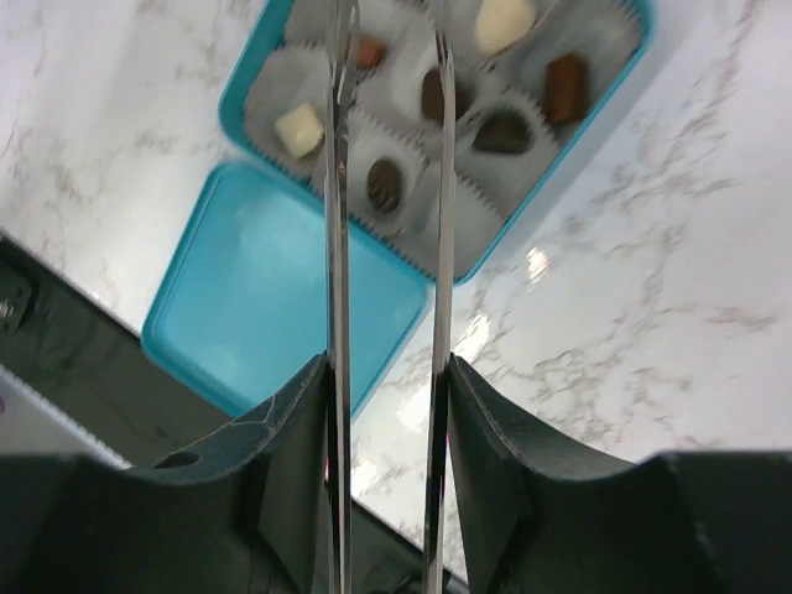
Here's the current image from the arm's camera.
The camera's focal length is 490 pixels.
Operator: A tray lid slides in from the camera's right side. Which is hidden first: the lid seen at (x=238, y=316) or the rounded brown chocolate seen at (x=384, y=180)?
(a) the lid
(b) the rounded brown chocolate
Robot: (b) the rounded brown chocolate
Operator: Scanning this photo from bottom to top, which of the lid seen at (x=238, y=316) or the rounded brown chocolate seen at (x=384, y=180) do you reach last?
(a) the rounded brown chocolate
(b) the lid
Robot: (a) the rounded brown chocolate
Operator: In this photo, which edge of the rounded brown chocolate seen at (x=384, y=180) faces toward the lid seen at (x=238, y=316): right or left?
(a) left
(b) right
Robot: (a) left
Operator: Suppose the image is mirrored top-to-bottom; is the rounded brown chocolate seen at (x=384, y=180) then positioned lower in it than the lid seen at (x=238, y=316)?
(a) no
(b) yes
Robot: (b) yes
